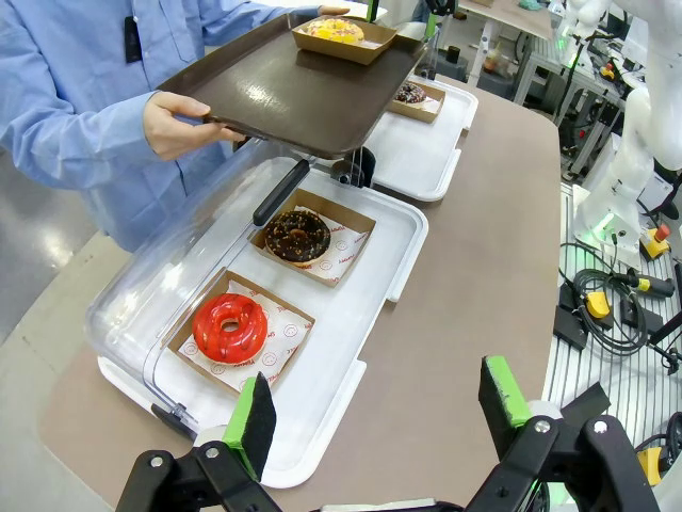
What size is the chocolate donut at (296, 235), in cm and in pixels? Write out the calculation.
True size ≈ 9.0 cm
Edge pixels: (265, 237), (329, 237)
Size in the image = 329 - 265 = 64 px
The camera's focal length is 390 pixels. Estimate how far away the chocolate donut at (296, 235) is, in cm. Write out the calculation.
Depth = focal length · true size / size in the image = 390 · 9.0 / 64 = 54.8 cm
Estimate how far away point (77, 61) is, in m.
0.405
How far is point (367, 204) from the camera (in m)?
0.614
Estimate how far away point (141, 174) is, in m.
0.556
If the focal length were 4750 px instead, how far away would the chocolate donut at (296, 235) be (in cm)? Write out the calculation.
Depth = focal length · true size / size in the image = 4750 · 9.0 / 64 = 668.0 cm
